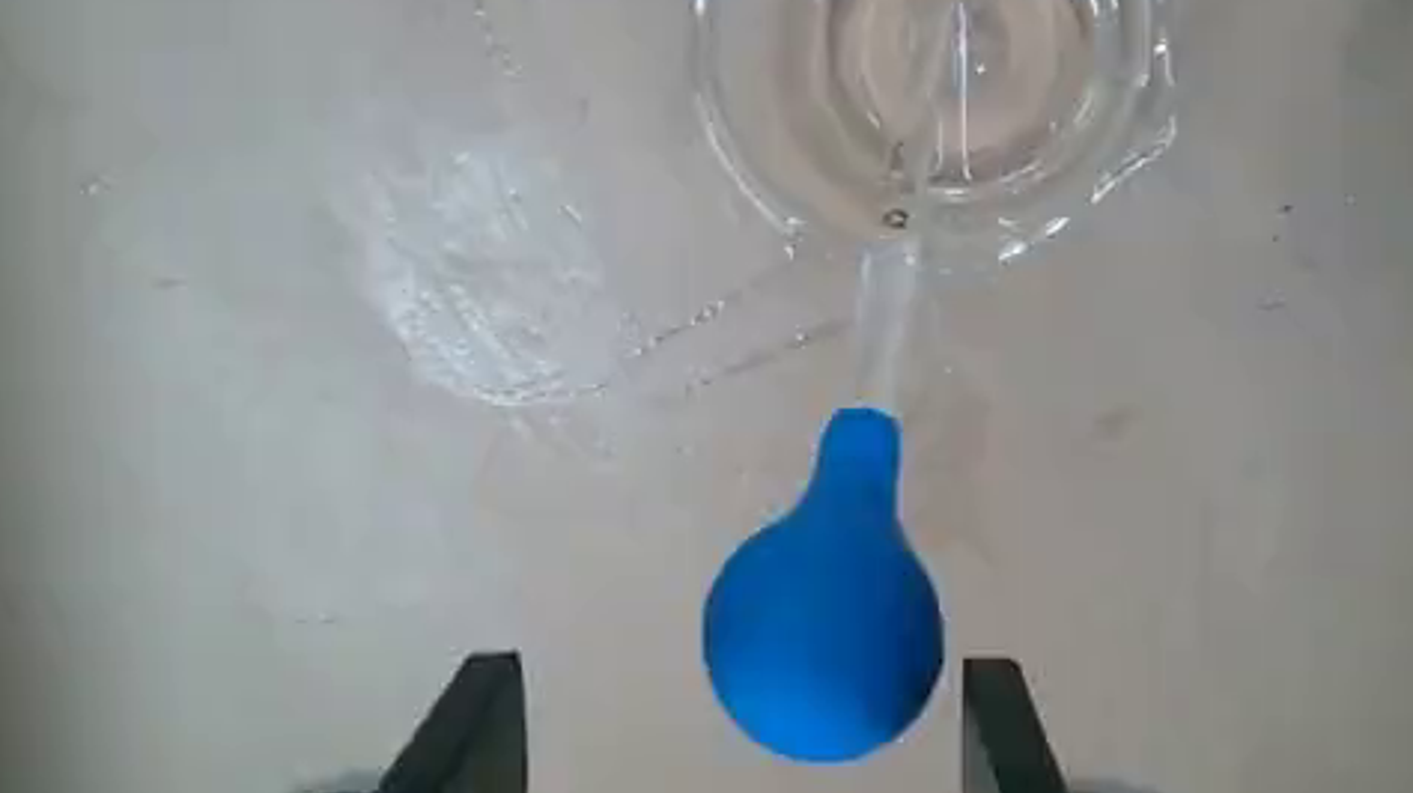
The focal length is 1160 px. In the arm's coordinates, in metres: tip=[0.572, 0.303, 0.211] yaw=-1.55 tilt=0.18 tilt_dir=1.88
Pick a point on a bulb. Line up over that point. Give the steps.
Bulb: pixel (824, 624)
Where the gripper would land: (748, 698)
Error right in the image ~ 0.011 m
Error up in the image ~ 0.013 m
Image right, in the arm's axes = (cos(yaw), sin(yaw)) = (cos(-1.55), sin(-1.55)) = (0.021, -1.000)
Image up, in the arm's axes = (-sin(yaw), cos(yaw)) = (1.000, 0.021)
Move = error right * image right + error up * image up = 0.011 * (0.021, -1.000) + 0.013 * (1.000, 0.021) = (0.013, -0.011) m
New position = tip + move = (0.572, 0.303) + (0.013, -0.011) = (0.585, 0.292) m
Distance to move = sqrt(0.013**2 + (-0.011)**2) = 0.017 m
Lined up to begin with (within 0.02 m)? 0.017 < 0.02, so yes
